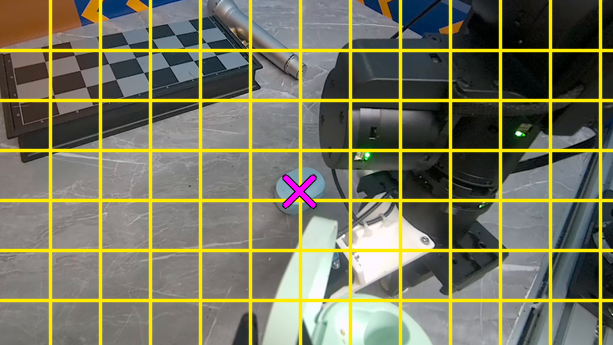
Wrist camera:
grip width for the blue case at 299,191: 0.043 metres
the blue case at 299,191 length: 0.062 metres
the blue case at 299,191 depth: 0.354 metres
